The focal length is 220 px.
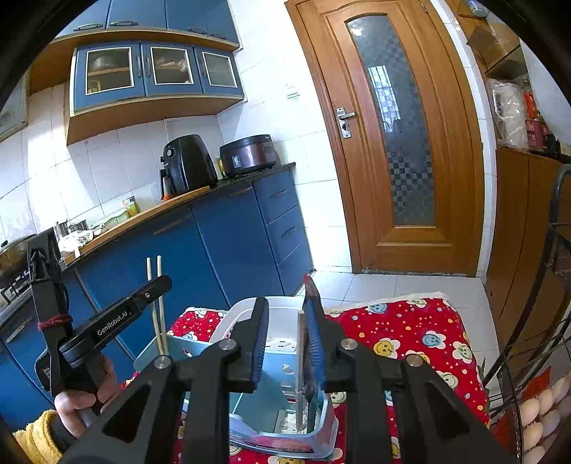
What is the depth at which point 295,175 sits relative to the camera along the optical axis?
1341mm

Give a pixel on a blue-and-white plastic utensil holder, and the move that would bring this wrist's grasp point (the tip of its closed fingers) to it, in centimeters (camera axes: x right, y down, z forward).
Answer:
(274, 400), offset (-1.4, 12.8, 6.6)

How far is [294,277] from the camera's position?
137.2 centimetres

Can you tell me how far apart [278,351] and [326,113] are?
4.061 ft

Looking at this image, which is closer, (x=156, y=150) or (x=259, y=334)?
(x=259, y=334)

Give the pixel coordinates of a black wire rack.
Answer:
(535,339)

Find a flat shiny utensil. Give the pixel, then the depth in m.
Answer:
(299, 357), 0.145 m

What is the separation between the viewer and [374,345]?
0.28 metres

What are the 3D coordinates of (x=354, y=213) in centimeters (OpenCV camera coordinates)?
(40.8, -20.7, 126.6)

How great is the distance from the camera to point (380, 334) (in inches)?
11.55

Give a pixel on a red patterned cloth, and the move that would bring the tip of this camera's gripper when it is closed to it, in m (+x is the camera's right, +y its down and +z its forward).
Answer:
[403,332], offset (0.175, 0.091, 0.150)

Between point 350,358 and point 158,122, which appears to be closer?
point 350,358

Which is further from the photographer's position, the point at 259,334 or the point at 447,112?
the point at 447,112

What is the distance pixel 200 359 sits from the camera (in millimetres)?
66

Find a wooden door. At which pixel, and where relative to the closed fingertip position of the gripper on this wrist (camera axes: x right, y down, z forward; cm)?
[403,143], offset (61.6, -58.8, 81.1)

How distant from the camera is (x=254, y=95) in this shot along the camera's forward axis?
3.886 ft

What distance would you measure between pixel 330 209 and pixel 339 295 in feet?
1.75

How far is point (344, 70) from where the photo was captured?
2.852ft

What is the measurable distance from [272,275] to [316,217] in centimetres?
49.8

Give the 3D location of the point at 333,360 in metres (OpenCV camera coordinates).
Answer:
(0.017, 0.042, 0.072)

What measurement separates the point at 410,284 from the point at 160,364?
1380mm

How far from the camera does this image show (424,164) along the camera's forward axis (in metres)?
0.93
